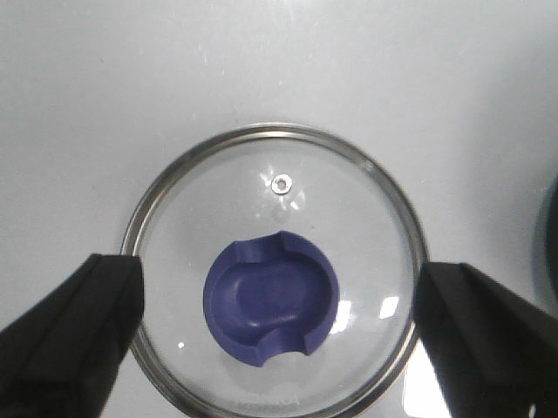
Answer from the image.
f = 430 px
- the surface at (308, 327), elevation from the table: 5.5 centimeters.
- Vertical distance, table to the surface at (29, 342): 16.9 centimeters.
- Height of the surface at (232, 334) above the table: 5.4 centimeters.
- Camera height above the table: 24.3 centimeters.
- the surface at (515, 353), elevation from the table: 16.6 centimeters.
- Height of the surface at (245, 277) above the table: 5.0 centimeters.
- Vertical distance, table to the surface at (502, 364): 16.8 centimeters.
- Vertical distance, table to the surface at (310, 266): 5.4 centimeters.
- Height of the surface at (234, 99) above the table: 0.0 centimeters.
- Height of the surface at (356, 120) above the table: 0.0 centimeters.
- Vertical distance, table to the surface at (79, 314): 16.1 centimeters.
